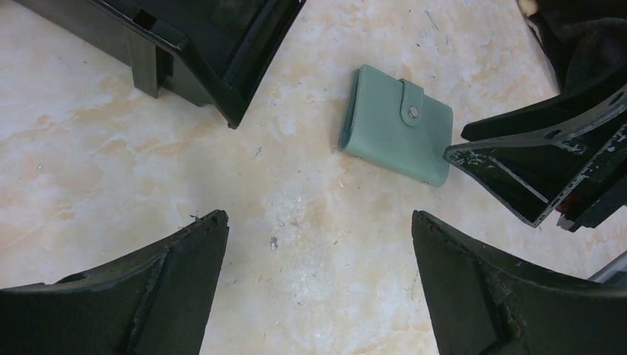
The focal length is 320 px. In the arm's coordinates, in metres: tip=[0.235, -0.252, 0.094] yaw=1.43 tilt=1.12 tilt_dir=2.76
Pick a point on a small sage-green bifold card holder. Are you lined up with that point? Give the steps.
Small sage-green bifold card holder: pixel (397, 131)
Spot straight below the gripper: (267, 226)
Offset right in the image ≈ 0.100 m
Offset up in the image ≈ 0.078 m
Image right, in the arm's axes = (cos(yaw), sin(yaw)) = (cos(1.43), sin(1.43)) = (0.140, 0.990)
Image up, in the arm's axes = (-sin(yaw), cos(yaw)) = (-0.990, 0.140)
Move = offset right × image right + offset up × image up = 0.100 × (0.140, 0.990) + 0.078 × (-0.990, 0.140) = (-0.063, 0.110) m
New position = tip + move = (0.235, -0.252) + (-0.063, 0.110) = (0.172, -0.142) m
Distance to move = √((-0.063)² + 0.110²) = 0.127 m
Lined up (within 0.02 m)? 0.127 ≥ 0.02, so no
